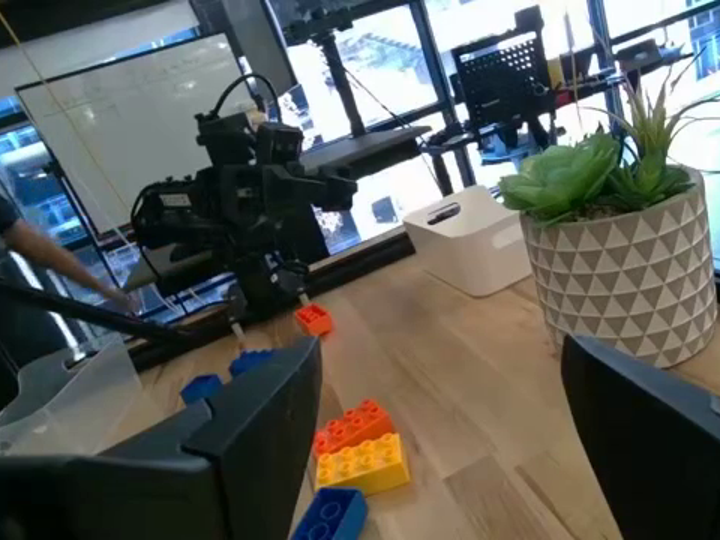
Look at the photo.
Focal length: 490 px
The depth of the red-orange block at <363, 425> is fifteen inches.
